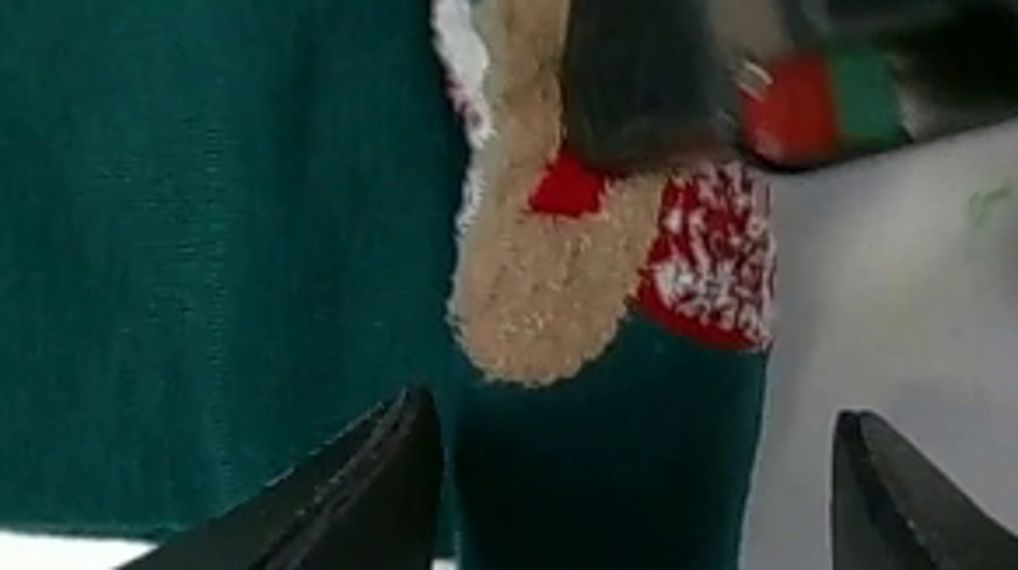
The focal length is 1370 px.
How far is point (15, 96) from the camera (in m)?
0.176
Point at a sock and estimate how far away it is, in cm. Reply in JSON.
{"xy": [610, 298], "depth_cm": 15.0}
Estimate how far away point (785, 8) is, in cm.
6.6
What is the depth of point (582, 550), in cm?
15.3
